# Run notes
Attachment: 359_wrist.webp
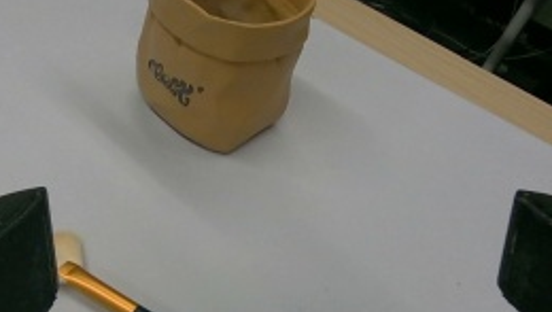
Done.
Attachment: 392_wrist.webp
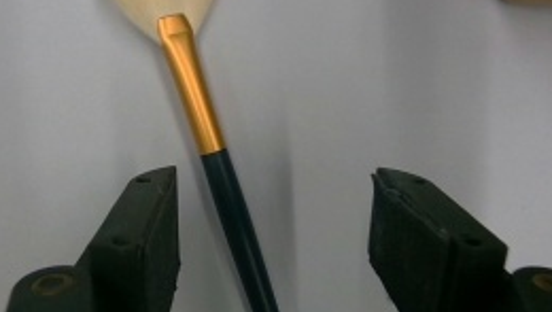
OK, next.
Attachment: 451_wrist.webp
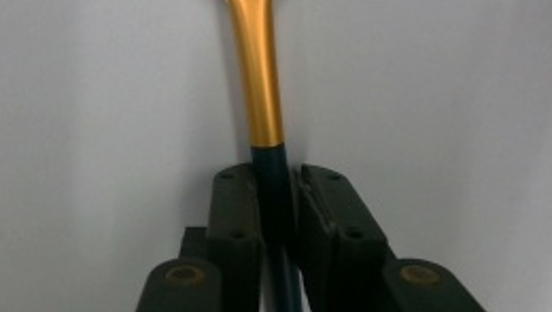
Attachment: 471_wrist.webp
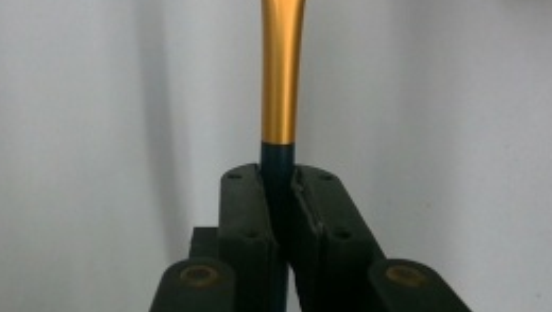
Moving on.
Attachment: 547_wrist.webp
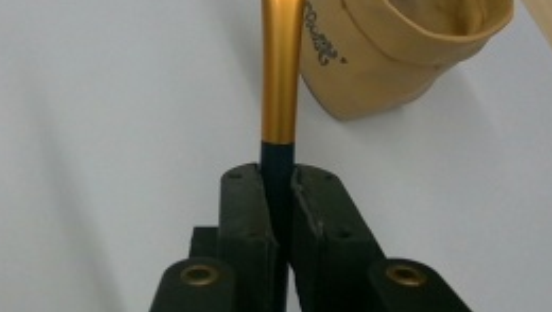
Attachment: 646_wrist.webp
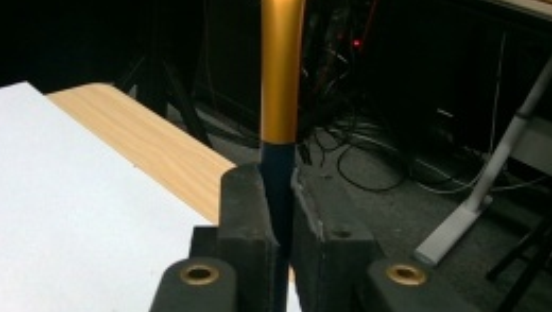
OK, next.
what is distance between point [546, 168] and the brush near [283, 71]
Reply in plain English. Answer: The distance is about 152.6 cm.
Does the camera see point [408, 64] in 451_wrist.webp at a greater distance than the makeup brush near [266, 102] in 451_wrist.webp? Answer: yes
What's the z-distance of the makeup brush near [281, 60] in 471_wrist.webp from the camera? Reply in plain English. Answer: About 7.8 cm from the camera.
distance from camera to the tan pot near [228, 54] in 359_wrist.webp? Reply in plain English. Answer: The tan pot near [228, 54] in 359_wrist.webp sits about 19.9 cm away.
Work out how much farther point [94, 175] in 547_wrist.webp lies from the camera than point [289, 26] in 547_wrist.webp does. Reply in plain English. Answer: Roughly 12.0 cm.
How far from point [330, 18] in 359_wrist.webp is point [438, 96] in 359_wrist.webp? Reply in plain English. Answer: approx 13.9 cm
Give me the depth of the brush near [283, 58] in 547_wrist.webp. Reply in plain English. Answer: Looks like 7.9 cm.
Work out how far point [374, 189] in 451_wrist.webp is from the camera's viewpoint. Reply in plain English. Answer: 11.4 cm.
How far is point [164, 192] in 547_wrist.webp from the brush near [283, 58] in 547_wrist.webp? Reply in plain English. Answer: Just about 13.9 cm.
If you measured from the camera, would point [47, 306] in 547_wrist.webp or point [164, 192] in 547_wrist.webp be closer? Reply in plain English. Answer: That would be point [47, 306] in 547_wrist.webp.
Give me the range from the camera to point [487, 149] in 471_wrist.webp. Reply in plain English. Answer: That's 17.9 cm.
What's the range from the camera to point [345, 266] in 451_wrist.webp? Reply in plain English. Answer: Close to 7.0 cm.
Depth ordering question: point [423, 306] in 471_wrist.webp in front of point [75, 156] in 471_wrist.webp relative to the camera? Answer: yes
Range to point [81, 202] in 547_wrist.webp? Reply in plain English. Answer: I'd say 19.1 cm.
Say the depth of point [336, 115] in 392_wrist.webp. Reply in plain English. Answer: Around 13.4 cm.
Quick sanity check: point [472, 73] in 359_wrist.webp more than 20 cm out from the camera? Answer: yes
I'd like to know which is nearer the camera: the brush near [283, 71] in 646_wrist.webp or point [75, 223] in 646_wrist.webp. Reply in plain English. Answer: It's the brush near [283, 71] in 646_wrist.webp.
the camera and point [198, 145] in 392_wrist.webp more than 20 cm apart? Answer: no
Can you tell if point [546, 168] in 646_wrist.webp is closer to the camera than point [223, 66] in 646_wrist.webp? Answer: yes
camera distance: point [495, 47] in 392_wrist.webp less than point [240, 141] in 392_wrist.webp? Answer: no
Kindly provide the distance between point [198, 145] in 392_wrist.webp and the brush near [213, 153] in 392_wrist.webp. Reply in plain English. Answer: Roughly 0.5 cm.
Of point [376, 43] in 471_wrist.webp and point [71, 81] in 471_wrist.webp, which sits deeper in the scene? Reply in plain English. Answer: That's point [376, 43] in 471_wrist.webp.
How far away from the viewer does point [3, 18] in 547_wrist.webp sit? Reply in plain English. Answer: It's roughly 21.1 cm from the lens.
